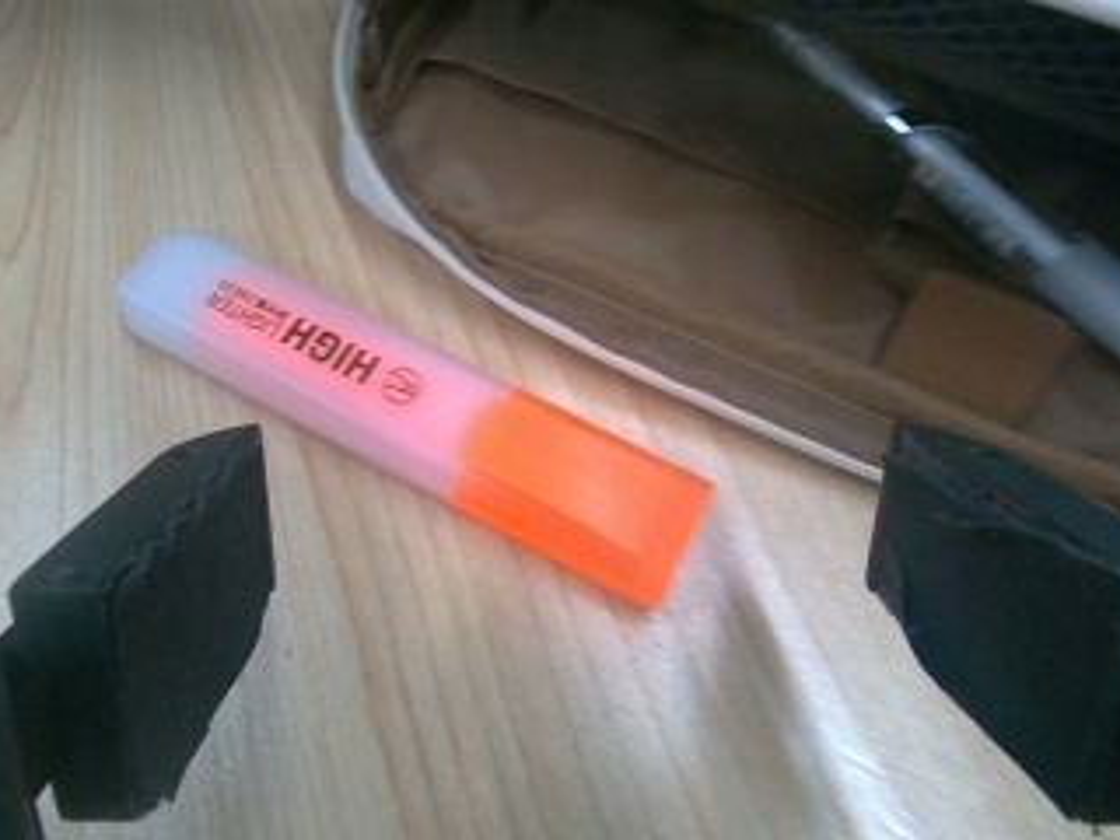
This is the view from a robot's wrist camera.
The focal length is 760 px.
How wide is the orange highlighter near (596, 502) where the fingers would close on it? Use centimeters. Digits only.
2.3
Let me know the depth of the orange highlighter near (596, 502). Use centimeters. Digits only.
12.7
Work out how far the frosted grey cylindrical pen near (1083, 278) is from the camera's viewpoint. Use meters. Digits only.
0.137
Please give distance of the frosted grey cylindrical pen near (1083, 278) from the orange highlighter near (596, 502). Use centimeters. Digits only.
9.8
